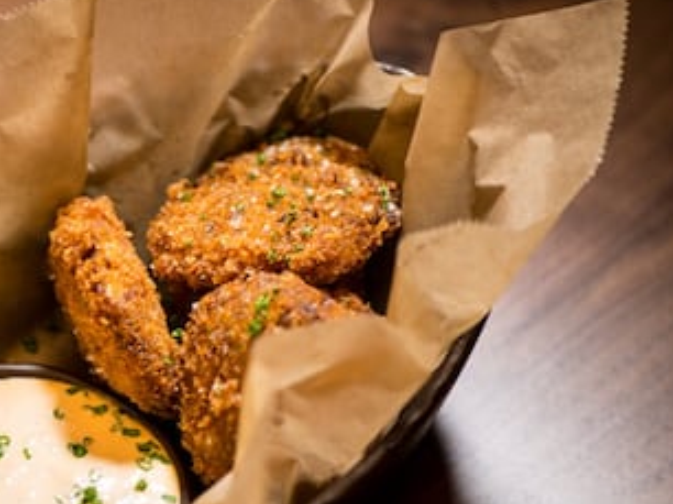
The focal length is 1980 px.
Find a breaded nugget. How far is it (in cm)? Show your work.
Location: (273, 216)
Edges: (148, 243), (399, 190)
Span in the image = √((399 - 148)² + (243 - 190)²) = 257 px
Real span ≈ 6.5 cm
Depth = focal length × real span / span in the image = 1980 × 6.5 / 257 = 50.1 cm
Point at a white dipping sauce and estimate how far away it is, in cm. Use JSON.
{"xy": [34, 480], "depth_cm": 46.4}
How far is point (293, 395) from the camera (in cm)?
42.3
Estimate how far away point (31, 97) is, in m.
0.500
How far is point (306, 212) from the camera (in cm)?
49.8
